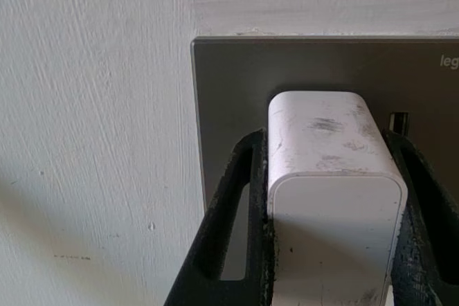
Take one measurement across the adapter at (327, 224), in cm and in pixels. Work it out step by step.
Real size ~ 2.7 cm
Opposite edges: (273, 224), (399, 224)
Size in the image = 399 - 273 = 126 px
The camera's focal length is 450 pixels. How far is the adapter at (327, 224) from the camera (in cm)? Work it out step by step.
Distance = focal length * real size / size in the image = 450 * 2.7 / 126 = 9.6 cm
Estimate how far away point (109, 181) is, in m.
0.158
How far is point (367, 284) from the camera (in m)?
0.105
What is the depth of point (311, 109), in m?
0.120
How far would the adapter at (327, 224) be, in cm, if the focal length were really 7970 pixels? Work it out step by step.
Distance = focal length * real size / size in the image = 7970 * 2.7 / 126 = 170.8 cm
